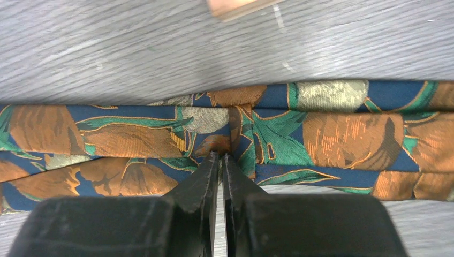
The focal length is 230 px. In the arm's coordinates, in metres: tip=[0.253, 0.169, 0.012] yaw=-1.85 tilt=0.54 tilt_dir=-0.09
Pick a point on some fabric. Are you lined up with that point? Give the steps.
Fabric: pixel (350, 136)
Going straight down, the gripper lands at: (219, 159)
Error right in the picture ≈ 0.076 m
Error up in the picture ≈ 0.021 m
Picture right, in the arm's axes = (cos(yaw), sin(yaw)) = (cos(-1.85), sin(-1.85)) = (-0.276, -0.961)
Picture up, in the arm's axes = (-sin(yaw), cos(yaw)) = (0.961, -0.276)
Move = error right * picture right + error up * picture up = 0.076 * (-0.276, -0.961) + 0.021 * (0.961, -0.276) = (-0.001, -0.079) m
Goal = tip + move = (0.253, 0.169) + (-0.001, -0.079) = (0.252, 0.090) m
Distance to move = sqrt((-0.001)^2 + (-0.079)^2) = 0.079 m
Lined up (within 0.02 m)? 0.079 >= 0.02, so no
